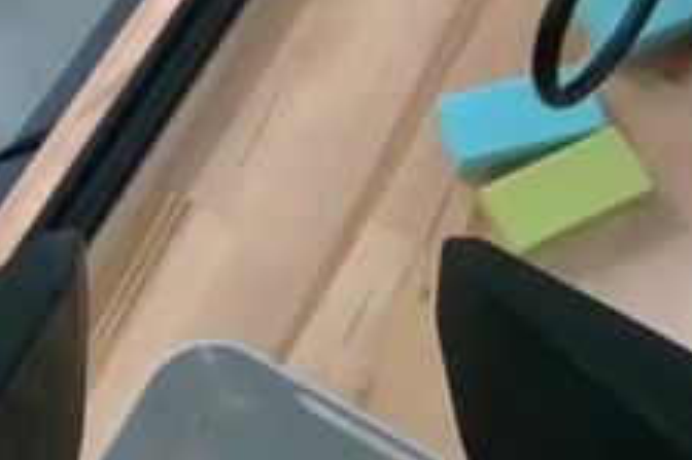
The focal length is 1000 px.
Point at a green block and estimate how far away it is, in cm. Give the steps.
Location: (554, 196)
Endpoints: (496, 224), (635, 157)
Span in pixels = √((635 - 496)² + (224 - 157)²) = 154 px
True span ≈ 6.1 cm
Distance from the camera = focal length · true span / span in pixels = 1000 · 6.1 / 154 = 39.6 cm
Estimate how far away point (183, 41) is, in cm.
44.9
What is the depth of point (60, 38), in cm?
147.8
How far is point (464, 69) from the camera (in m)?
0.433
